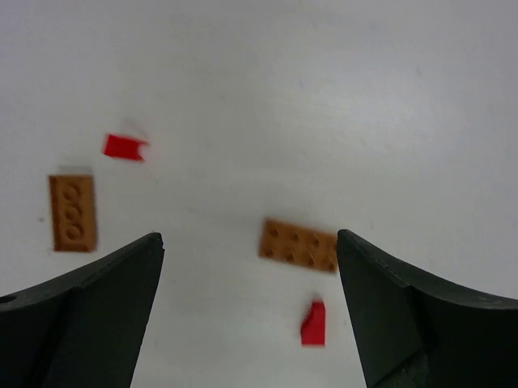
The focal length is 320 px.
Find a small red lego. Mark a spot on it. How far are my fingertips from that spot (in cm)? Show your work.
Where the fingertips would meet: pixel (249, 237), depth ≈ 14.9 cm
Small red lego: pixel (313, 326), depth ≈ 25.5 cm
Ahead = object depth - fingertip depth = 25.5 - 14.9 = 10.6 cm
Right of the fingertips ≈ 4.8 cm
Down from the fingertips ≈ 8.5 cm
Total distance = √(ahead² + right² + down²) = √(10.6² + 4.8² + 8.5²) = 14.4 cm
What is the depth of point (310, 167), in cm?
25.2
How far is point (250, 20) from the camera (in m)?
0.241
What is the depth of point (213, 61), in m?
0.246
